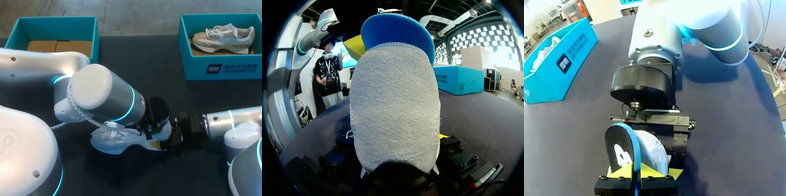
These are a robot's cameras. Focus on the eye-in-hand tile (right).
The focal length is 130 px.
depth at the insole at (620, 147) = 11.2 centimetres
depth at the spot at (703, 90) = 28.8 centimetres
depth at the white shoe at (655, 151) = 12.3 centimetres
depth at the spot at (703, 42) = 22.6 centimetres
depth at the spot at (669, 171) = 14.6 centimetres
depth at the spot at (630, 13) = 134.1 centimetres
